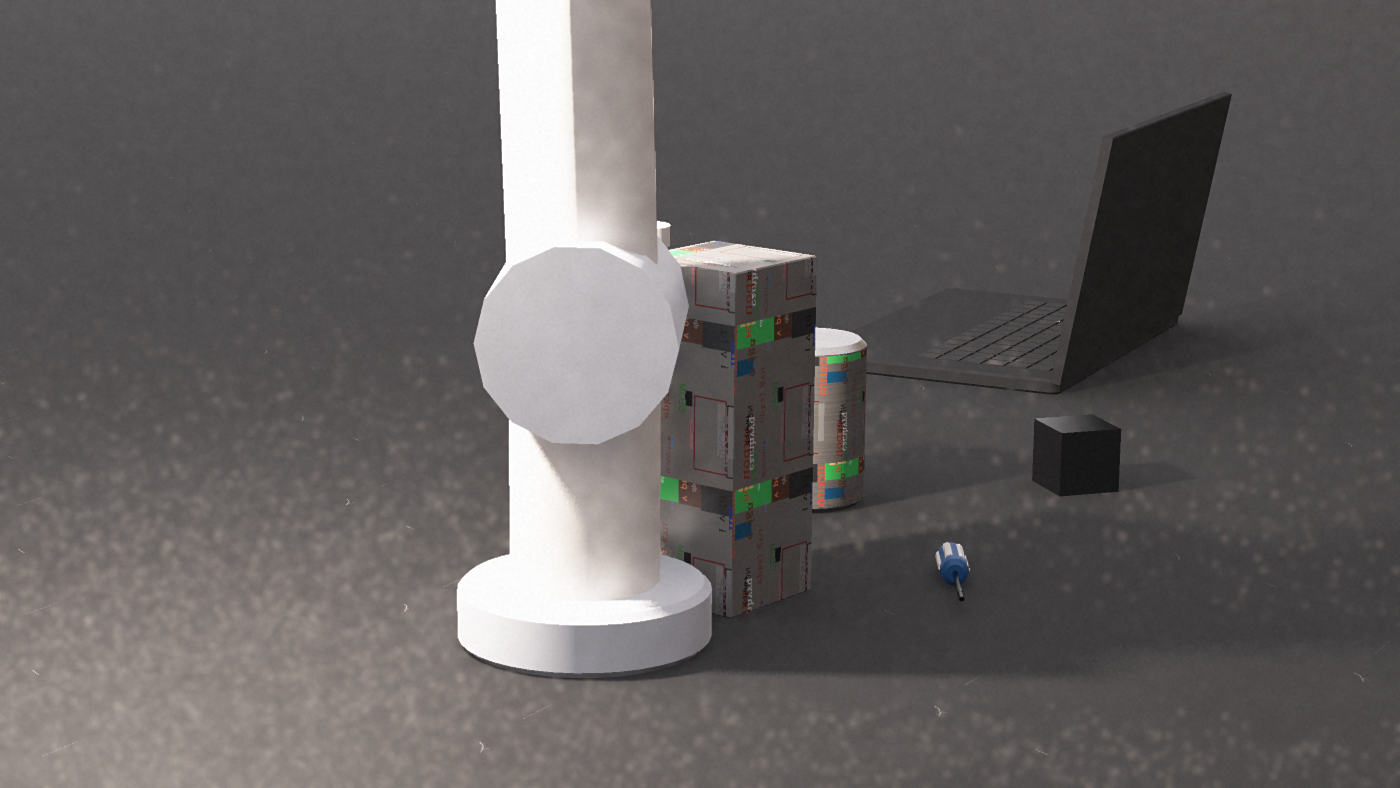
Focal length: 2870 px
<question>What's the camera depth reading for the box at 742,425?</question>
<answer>1.63 m</answer>
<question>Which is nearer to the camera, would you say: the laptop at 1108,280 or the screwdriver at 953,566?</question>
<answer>the screwdriver</answer>
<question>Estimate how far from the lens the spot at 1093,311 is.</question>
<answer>2.24 m</answer>
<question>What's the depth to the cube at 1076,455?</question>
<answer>1.92 m</answer>
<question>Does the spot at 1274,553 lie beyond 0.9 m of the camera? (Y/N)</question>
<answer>Y</answer>
